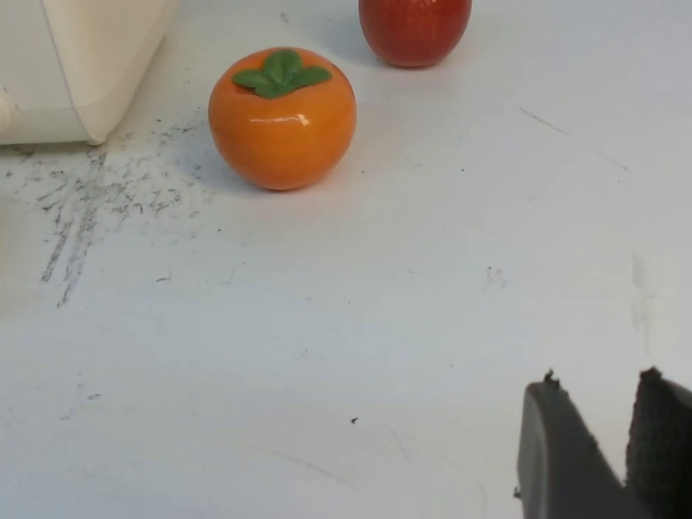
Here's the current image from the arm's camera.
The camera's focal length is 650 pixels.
Question: quick q: the spot at pixel [359, 123] under 40 inches from the cam?
A: Yes B: No
Answer: A

Question: the spot at pixel [78, 486] vs the spot at pixel [362, 350], which is further away
A: the spot at pixel [362, 350] B: the spot at pixel [78, 486]
Answer: A

Question: What's the length of the vector from the spot at pixel [359, 123] to the spot at pixel [676, 42]?
A: 7 inches B: 5 inches C: 10 inches
Answer: C

Question: How far away from the viewer does the spot at pixel [633, 113] sit?
A: 28 inches B: 17 inches
Answer: B

Question: Farther one, the spot at pixel [676, 42] or the spot at pixel [229, 414]?
A: the spot at pixel [229, 414] B: the spot at pixel [676, 42]
Answer: B

Question: Depth estimate for the spot at pixel [600, 464], please.
A: 2 inches B: 1 inch C: 3 inches D: 6 inches
Answer: C

